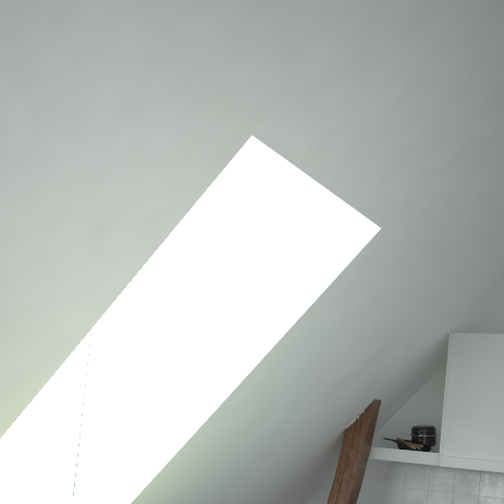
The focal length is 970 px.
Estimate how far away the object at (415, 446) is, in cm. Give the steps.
Endpoints: (394, 442), (430, 449)
True size ~ 25.9 cm
Size in the image = sqrt((430 - 394)**2 + (449 - 442)**2) = 37 px
Distance from the camera = focal length * true size / size in the image = 970 * 25.9 / 37 = 679.0 cm
